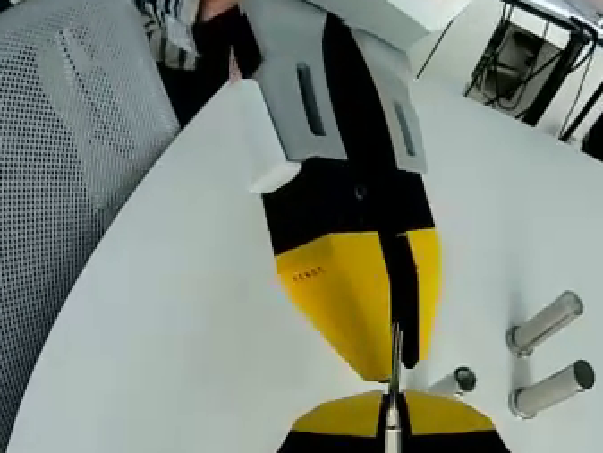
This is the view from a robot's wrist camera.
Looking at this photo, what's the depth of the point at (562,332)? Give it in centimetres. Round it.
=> 25 cm
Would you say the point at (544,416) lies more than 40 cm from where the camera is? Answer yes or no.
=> no
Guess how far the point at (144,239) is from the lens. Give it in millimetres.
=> 255 mm
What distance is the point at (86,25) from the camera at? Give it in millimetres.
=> 230 mm
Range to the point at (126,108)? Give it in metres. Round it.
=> 0.28 m
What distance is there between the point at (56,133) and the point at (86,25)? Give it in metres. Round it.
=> 0.09 m
